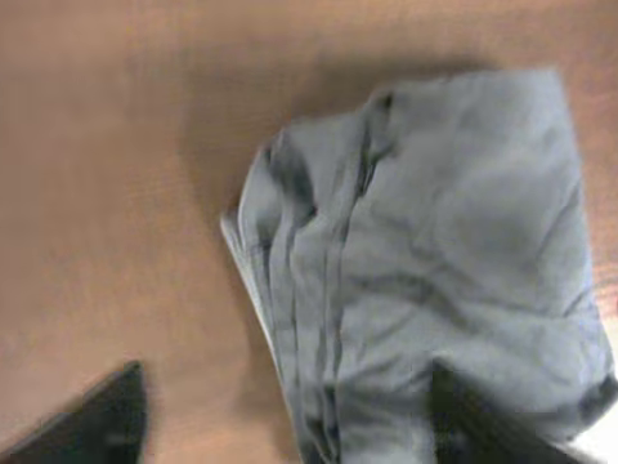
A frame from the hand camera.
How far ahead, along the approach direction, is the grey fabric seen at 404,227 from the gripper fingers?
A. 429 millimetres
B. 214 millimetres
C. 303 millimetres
B
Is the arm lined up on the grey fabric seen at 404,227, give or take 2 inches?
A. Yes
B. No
B
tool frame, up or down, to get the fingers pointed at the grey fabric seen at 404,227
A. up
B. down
B
